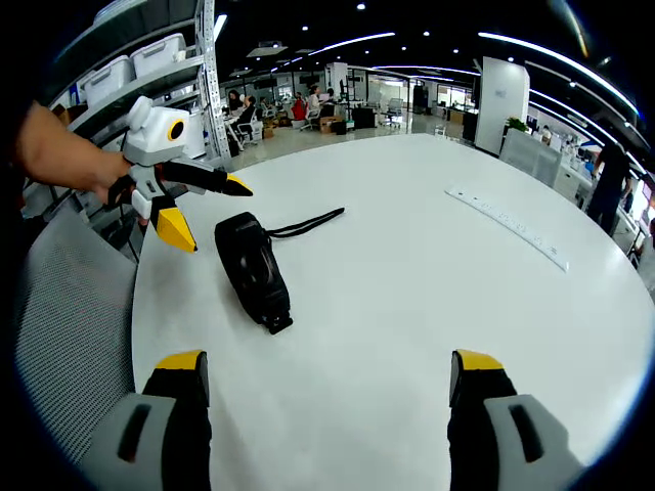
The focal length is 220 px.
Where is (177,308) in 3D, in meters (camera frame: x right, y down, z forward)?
(-0.183, 0.066, 0.204)

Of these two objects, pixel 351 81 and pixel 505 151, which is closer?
pixel 505 151

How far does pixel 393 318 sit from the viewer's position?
190 mm

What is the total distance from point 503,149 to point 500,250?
309.7 centimetres

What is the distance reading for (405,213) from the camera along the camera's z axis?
1.064ft

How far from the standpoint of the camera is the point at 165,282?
0.235 meters

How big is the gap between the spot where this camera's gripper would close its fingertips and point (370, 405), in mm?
61

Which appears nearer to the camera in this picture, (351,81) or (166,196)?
(166,196)

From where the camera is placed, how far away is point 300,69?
4.593 metres

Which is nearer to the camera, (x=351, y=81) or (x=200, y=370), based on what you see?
(x=200, y=370)

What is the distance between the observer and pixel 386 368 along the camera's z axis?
0.154 metres

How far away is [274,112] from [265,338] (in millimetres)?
6349

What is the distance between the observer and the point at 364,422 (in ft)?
0.400

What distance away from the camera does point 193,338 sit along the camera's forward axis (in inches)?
6.97

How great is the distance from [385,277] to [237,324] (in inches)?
6.36

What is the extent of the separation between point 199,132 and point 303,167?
866 mm

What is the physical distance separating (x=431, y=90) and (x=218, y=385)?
709.3cm

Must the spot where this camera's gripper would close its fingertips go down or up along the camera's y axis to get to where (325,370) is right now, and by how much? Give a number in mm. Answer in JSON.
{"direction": "down", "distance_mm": 34}

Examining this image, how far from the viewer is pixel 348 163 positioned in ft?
1.674

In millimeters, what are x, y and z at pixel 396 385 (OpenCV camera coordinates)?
(51, 105, 143)

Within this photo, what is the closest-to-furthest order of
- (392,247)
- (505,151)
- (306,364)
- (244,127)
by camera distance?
(306,364) < (392,247) < (505,151) < (244,127)

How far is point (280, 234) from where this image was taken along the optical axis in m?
0.290

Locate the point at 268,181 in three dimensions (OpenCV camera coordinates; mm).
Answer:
(-140, -159, 450)

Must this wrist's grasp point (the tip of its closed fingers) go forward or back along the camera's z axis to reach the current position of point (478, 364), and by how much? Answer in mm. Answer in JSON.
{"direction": "back", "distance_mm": 52}

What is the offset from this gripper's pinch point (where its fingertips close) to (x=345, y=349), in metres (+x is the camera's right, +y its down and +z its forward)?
(0.008, 0.021, 0.046)

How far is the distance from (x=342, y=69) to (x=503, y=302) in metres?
6.410

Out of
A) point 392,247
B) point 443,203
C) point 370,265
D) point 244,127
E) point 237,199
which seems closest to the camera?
point 370,265
